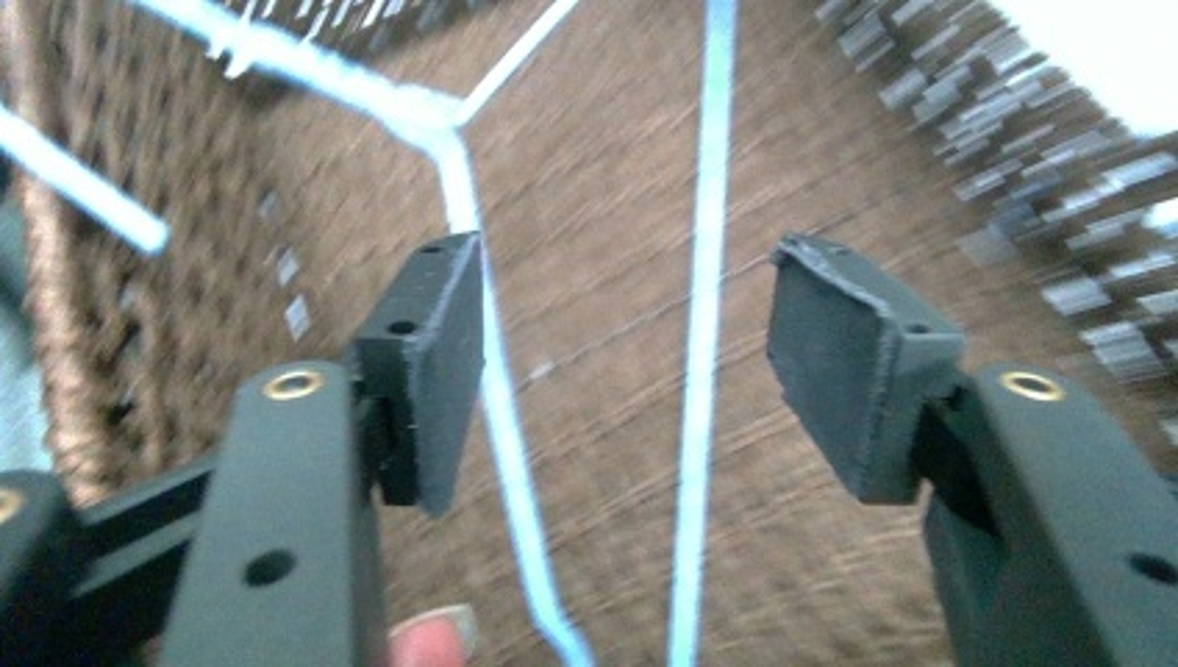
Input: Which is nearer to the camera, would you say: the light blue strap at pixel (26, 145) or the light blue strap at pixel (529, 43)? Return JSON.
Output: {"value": "light blue strap at pixel (26, 145)"}
